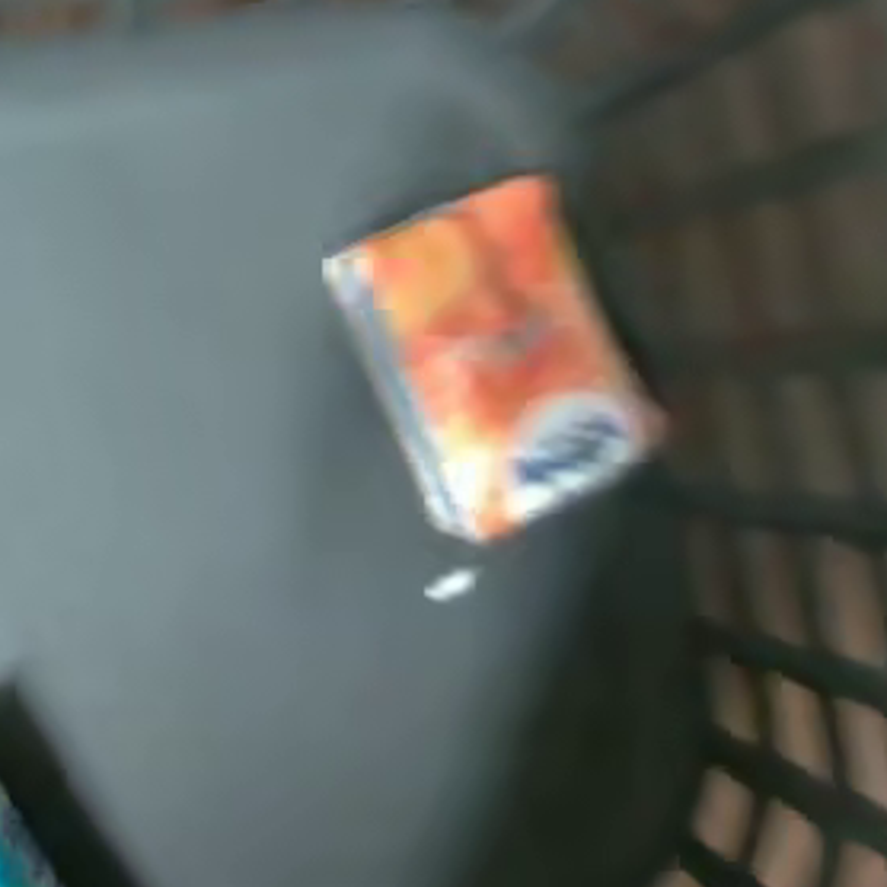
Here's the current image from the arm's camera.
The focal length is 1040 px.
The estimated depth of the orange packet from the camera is 0.235 m.
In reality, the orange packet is 0.057 m wide.
